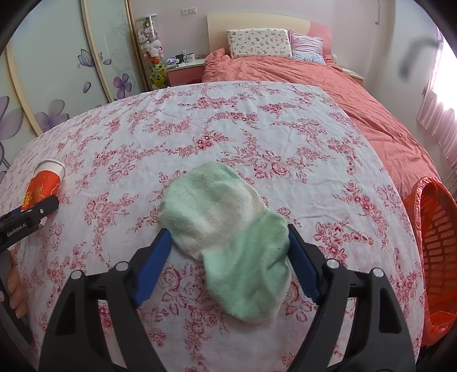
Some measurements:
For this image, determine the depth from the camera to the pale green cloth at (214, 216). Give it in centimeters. Roughly 12.3 centimeters.
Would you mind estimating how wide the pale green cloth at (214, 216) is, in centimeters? Close to 5.6 centimeters.
